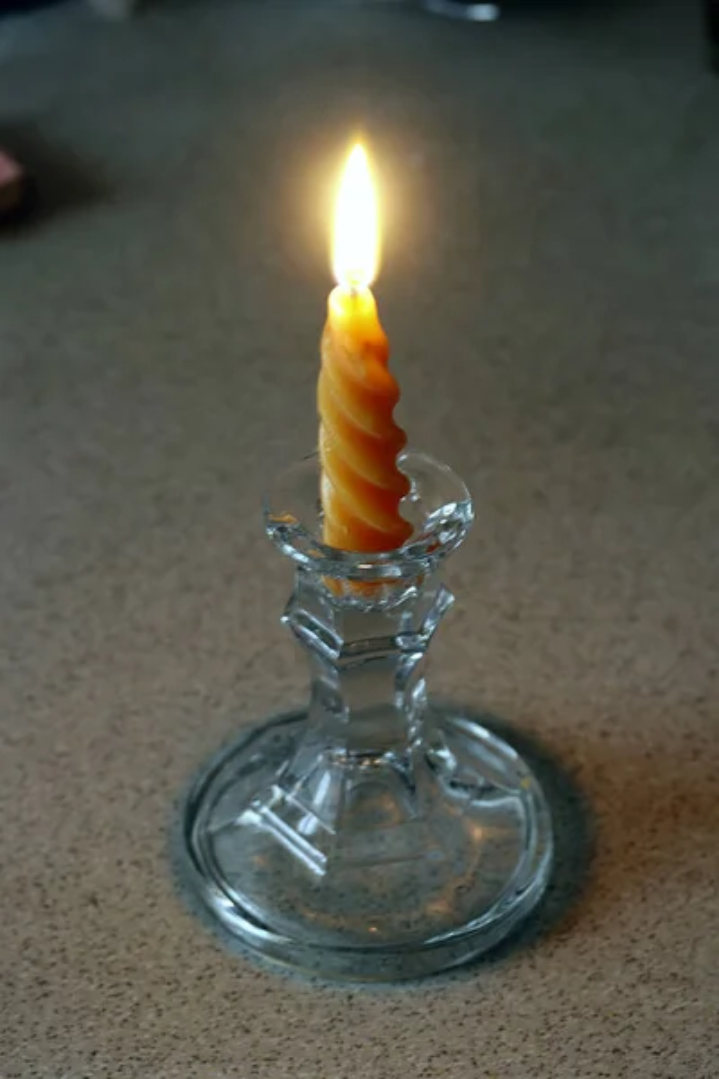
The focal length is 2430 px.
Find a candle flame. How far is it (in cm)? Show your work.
Location: (356, 225)
Edge pixels: (355, 288), (358, 144)
Size in pixels = sqrt((358 - 355)**2 + (288 - 144)**2) = 144 px
Physical size ~ 3.4 cm
Distance = focal length * physical size / size in pixels = 2430 * 3.4 / 144 = 57.4 cm
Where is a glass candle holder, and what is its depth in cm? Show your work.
Location: (367, 772)
Edge pixels: (367, 977), (403, 455)
Size in pixels = sqrt((403 - 367)**2 + (977 - 455)**2) = 523 px
Physical size ~ 13.7 cm
Distance = focal length * physical size / size in pixels = 2430 * 13.7 / 523 = 63.7 cm
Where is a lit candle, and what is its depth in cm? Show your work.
Location: (358, 387)
Edge pixels: (351, 153), (365, 549)
Size in pixels = sqrt((365 - 351)**2 + (549 - 153)**2) = 396 px
Physical size ~ 9.3 cm
Distance = focal length * physical size / size in pixels = 2430 * 9.3 / 396 = 57.1 cm
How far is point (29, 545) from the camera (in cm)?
79.2
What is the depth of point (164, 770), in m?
0.69
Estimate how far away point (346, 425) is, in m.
0.57
